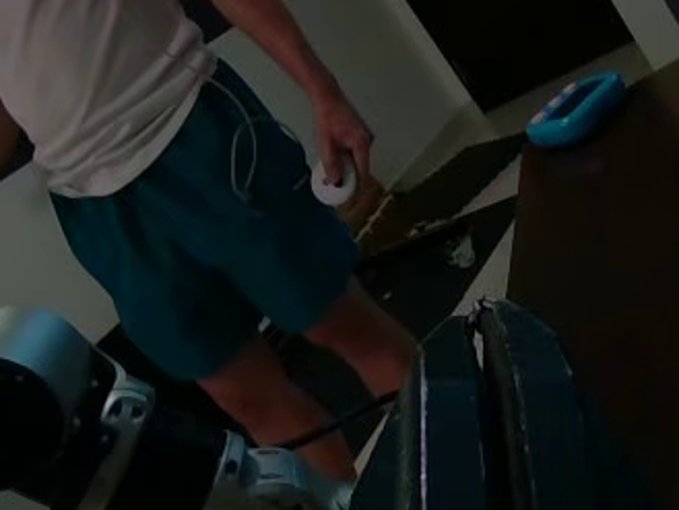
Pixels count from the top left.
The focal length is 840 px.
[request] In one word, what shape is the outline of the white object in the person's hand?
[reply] Round
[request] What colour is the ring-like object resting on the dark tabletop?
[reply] It is bright blue.
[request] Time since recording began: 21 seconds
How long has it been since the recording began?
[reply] It has been 21 seconds since the recording began.
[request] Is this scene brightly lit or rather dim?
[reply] The scene is rather dim, with much of it in shadow.
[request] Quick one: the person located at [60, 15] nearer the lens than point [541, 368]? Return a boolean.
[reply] False
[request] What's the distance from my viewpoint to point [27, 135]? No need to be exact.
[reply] 1.26 m.
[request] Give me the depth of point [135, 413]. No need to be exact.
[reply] 0.38 m.
